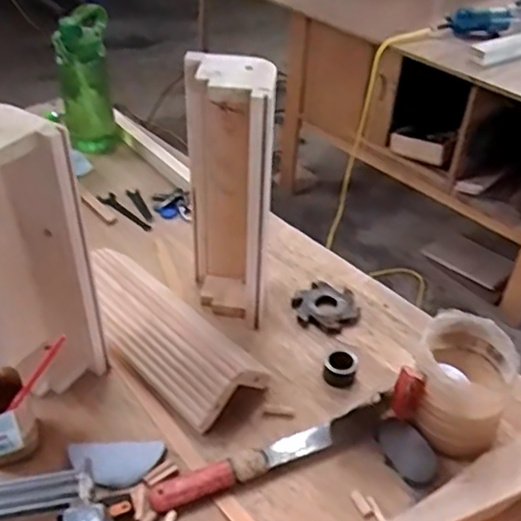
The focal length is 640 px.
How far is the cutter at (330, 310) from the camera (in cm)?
100.7
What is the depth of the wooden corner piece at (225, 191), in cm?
88.8
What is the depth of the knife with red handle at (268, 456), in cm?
79.8
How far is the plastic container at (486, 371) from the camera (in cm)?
80.9
